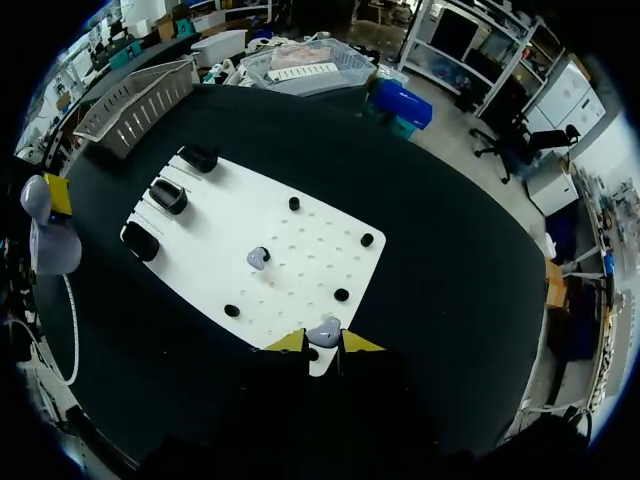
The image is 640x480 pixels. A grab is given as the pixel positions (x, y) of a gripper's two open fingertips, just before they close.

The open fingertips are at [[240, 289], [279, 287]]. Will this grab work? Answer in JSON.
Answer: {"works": false, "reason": "slips"}

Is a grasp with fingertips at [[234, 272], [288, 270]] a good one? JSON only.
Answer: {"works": true}

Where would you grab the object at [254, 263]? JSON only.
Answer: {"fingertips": [[242, 264], [279, 264]]}

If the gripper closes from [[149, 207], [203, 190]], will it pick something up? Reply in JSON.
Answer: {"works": true}

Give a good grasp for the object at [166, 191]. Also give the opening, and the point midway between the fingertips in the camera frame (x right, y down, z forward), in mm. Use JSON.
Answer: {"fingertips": [[161, 219], [185, 185]], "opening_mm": 49, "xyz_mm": [-174, -57, 193]}

